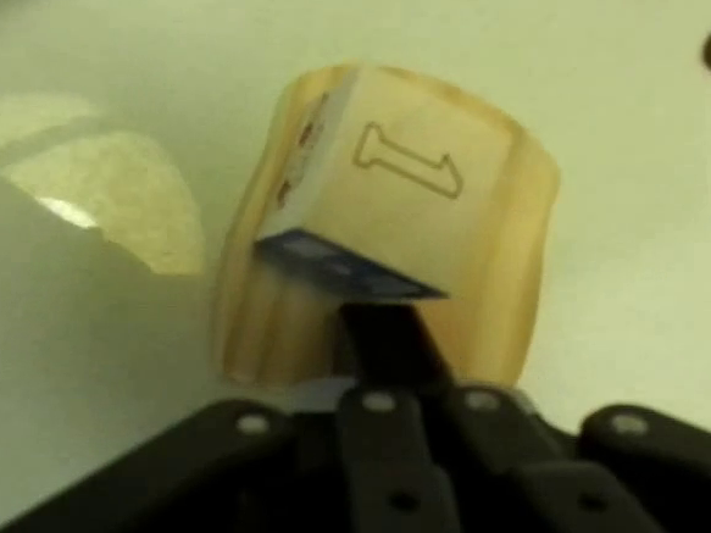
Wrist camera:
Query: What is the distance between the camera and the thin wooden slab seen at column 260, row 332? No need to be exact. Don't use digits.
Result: seven inches
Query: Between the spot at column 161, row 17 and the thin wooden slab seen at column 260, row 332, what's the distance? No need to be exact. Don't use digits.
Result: three inches
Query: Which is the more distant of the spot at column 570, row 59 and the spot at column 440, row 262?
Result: the spot at column 570, row 59
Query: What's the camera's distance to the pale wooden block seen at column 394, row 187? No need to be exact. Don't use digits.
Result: six inches
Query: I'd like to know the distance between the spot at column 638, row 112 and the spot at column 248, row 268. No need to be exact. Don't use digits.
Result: four inches
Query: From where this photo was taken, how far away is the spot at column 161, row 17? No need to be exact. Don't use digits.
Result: seven inches
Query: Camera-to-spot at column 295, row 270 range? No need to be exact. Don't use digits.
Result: six inches
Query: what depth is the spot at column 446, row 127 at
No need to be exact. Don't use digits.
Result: six inches
